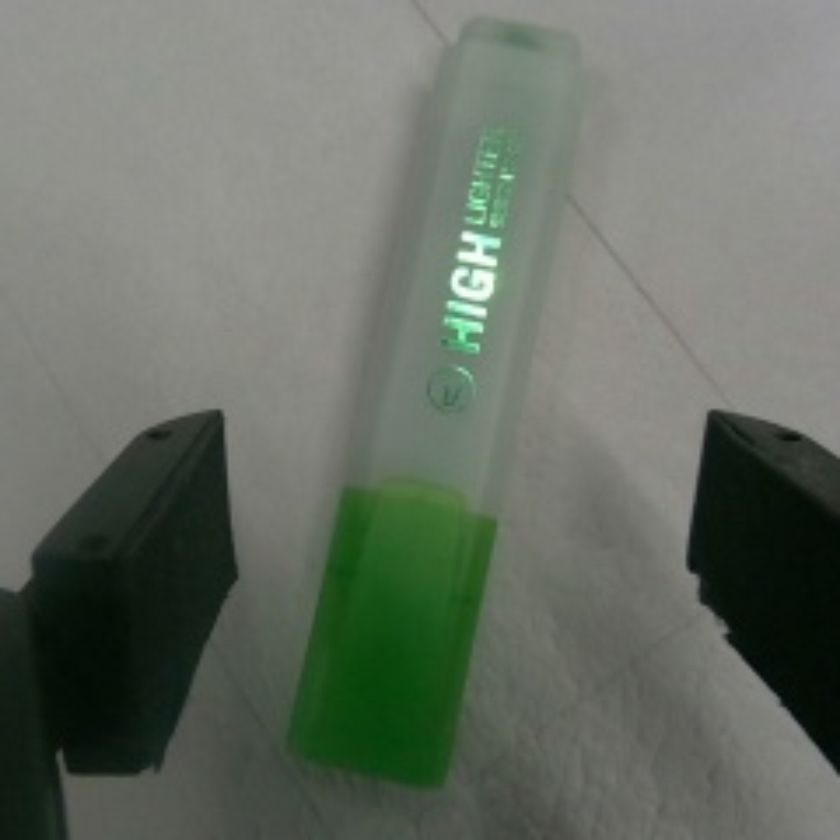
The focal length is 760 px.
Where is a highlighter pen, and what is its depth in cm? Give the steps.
Pixel: (442, 460)
Edge pixels: (367, 383), (514, 414)
Size in pixels = sqrt((514 - 367)^2 + (414 - 383)^2) = 150 px
True size: about 2.3 cm
Depth = focal length * true size / size in pixels = 760 * 2.3 / 150 = 11.7 cm
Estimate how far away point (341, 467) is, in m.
0.13
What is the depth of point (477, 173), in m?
0.12
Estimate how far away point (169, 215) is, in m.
0.14
